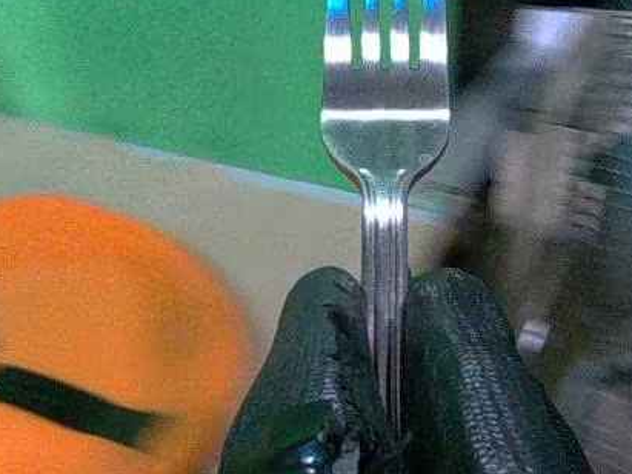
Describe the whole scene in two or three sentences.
A shiny metal fork is held upright between two dark, textured gripper fingers. Behind it are a green area and a beige surface, with a rounded orange object bearing a dark stripe at the lower left. The right side is a blurry mix of grey and dark shapes.
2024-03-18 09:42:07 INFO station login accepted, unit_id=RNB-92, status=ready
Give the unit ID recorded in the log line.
RNB-92
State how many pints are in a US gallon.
8 pints
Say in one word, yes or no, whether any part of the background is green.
Yes
More than 0.3 meters between the camera and the fork @ (385, 116)? Answer yes or no.
no
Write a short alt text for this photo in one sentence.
A metal fork held between two black gripper fingers, tines pointing up.
